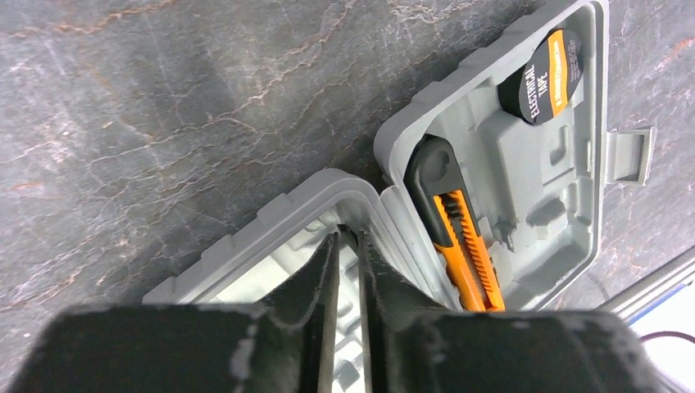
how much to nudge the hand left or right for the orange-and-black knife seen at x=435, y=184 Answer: Right 0.037 m.
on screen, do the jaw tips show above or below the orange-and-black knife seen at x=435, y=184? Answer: Below.
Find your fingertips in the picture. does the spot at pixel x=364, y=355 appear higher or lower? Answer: Lower.
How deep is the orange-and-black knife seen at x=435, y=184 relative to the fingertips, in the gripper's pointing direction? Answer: Approximately 0.020 m.
